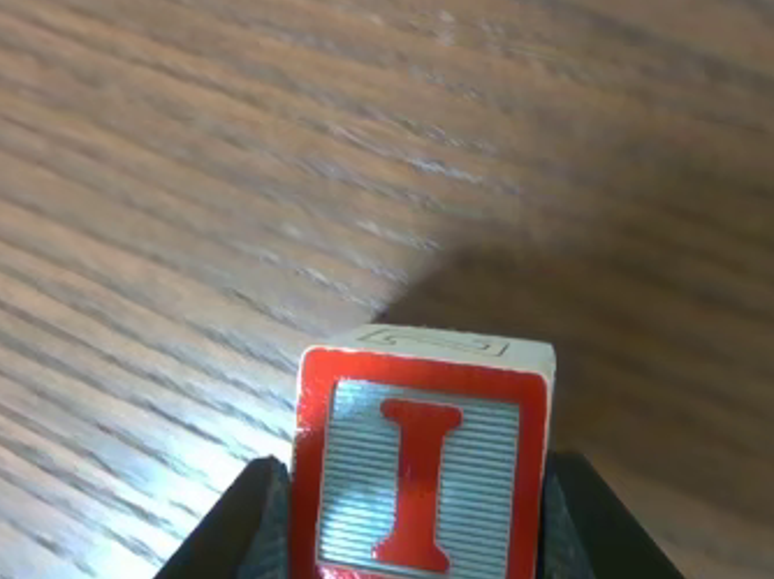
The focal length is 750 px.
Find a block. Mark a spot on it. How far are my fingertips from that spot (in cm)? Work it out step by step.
Where the fingertips would meet: pixel (399, 513), depth ≈ 9.5 cm
Block: pixel (425, 401), depth ≈ 8.3 cm
Ahead = object depth - fingertip depth = 8.3 - 9.5 = -1.2 cm
Right of the fingertips ≈ 0.3 cm
Down from the fingertips ≈ -1.7 cm
Straight-line distance = √(ahead² + right² + down²) = √((-1.2)² + 0.3² + (-1.7)²) = 2.1 cm
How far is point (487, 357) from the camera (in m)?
0.089
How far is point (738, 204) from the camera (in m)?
0.107
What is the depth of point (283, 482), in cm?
8.7
